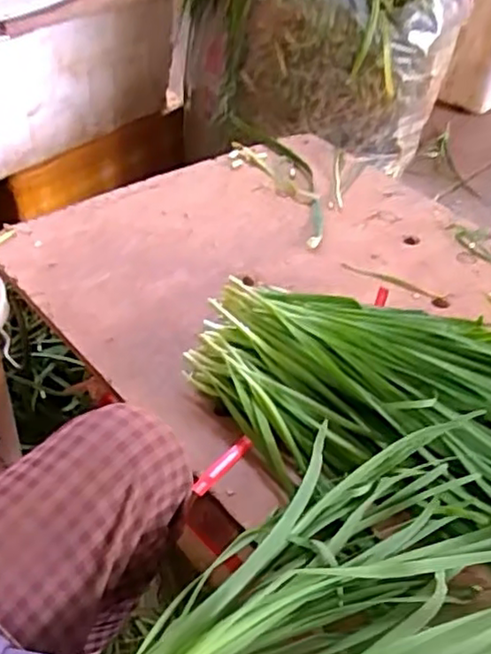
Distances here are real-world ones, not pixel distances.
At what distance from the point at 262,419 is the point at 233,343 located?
0.084 meters

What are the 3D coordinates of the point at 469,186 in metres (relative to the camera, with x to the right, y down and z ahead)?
(0.485, -0.279, 1.609)

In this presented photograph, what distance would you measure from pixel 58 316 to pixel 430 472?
15.28 inches

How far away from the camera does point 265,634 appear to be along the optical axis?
405 millimetres

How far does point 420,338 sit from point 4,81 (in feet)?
2.835

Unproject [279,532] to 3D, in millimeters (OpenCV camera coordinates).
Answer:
(25, 153, 461)

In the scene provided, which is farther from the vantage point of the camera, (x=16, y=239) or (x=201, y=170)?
(x=201, y=170)

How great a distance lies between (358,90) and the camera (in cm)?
106.1

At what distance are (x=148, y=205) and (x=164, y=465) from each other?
1.419 ft

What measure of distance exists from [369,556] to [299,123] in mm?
789

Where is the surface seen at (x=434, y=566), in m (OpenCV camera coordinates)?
(0.138, 0.175, 0.454)

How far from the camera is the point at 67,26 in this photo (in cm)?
113.8

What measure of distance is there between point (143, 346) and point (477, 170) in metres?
1.238

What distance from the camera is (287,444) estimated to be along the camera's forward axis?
546 mm

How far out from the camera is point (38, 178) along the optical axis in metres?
1.292

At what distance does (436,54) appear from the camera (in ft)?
3.484

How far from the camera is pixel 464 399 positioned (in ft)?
1.864

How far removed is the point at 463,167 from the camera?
1.673 meters

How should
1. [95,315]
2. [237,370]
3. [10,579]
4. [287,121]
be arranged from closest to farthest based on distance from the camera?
[10,579], [237,370], [95,315], [287,121]

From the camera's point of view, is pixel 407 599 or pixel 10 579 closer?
pixel 10 579

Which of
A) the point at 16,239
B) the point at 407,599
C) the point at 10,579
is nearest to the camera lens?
the point at 10,579

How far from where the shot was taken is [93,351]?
2.069 ft

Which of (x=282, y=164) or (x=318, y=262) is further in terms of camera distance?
(x=282, y=164)
